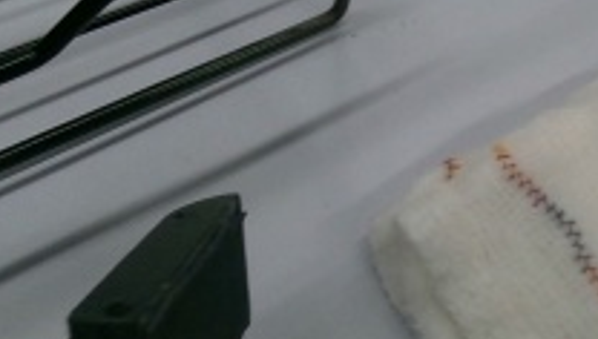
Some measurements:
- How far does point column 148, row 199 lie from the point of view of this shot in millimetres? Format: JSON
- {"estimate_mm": 150}
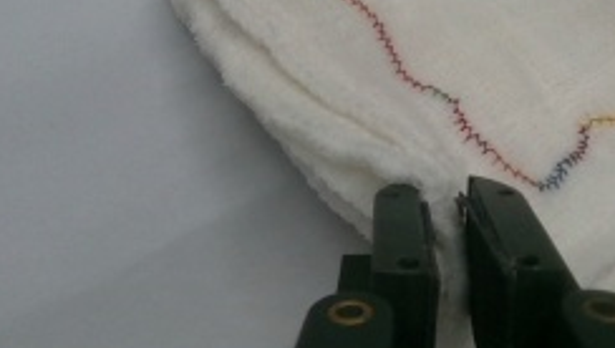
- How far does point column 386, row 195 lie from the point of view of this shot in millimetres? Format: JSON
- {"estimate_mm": 97}
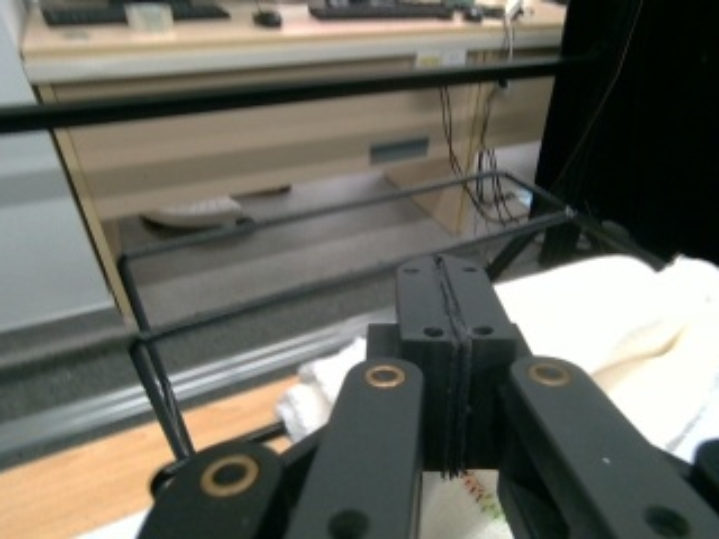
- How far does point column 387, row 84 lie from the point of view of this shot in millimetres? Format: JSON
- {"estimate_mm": 1045}
